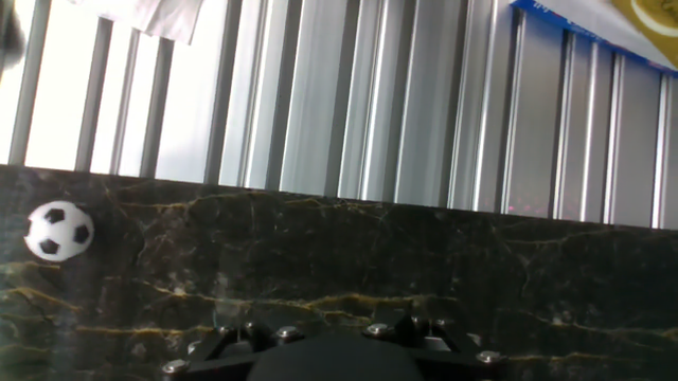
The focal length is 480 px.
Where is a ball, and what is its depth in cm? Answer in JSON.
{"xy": [58, 230], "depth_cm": 27.0}
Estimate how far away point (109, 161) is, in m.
0.309
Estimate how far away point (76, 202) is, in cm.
30.4
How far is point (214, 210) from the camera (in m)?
0.313
